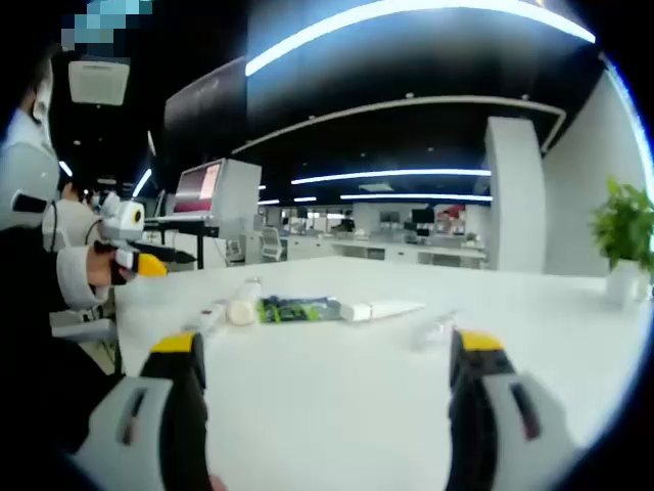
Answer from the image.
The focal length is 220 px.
Has pixel [239, 259] got more than 10 m of space between it and the camera?
=> no
Pixel [308, 118] — depth, in m?
=> 3.14
Hey, which is nearer the camera, pixel [389, 104] or pixel [405, 78]?
=> pixel [405, 78]
Find the distance between pixel [208, 292] and the camera. (in m)
=> 0.42
Of pixel [351, 415] and pixel [423, 104], which lies nearer to the camera?
=> pixel [351, 415]
Quick check: how far is pixel [208, 292] from pixel [308, 118], in m?
=> 3.48
Distance from pixel [239, 259] to pixel [423, 104], in m?
=> 4.36
